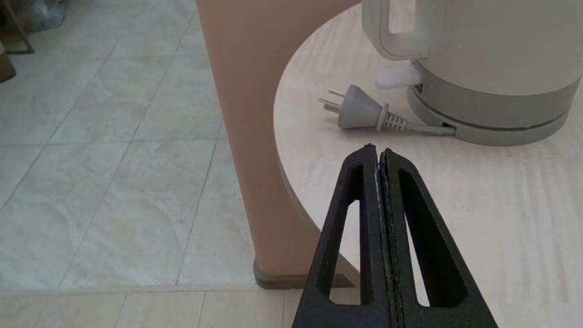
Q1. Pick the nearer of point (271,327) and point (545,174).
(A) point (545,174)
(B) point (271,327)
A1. A

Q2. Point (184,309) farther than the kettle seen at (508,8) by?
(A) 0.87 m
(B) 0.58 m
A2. A

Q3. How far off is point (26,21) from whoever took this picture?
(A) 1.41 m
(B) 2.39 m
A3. B

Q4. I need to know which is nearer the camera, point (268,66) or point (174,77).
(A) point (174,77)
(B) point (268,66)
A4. B

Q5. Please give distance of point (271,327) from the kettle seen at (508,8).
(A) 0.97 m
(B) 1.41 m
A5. A

